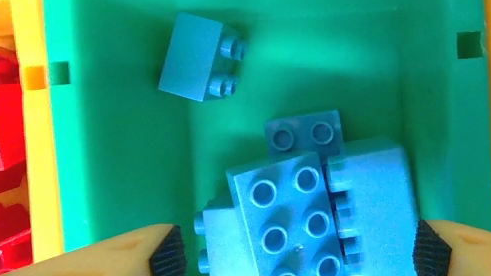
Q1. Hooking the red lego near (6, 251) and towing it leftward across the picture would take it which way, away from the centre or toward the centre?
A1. away from the centre

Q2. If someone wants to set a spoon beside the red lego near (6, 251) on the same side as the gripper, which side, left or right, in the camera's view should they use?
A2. right

